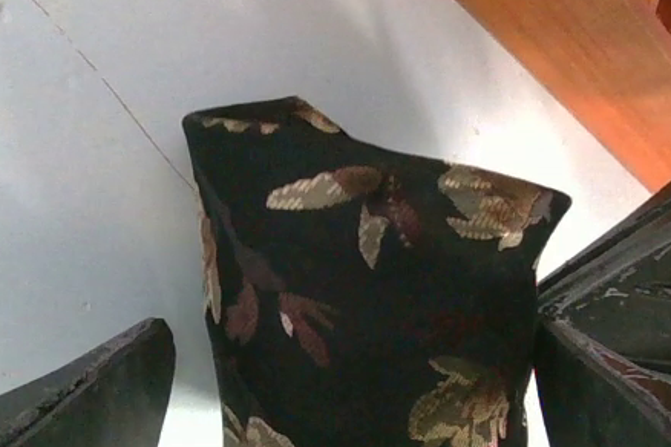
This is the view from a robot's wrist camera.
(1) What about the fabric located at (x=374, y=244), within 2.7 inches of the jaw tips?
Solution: Yes
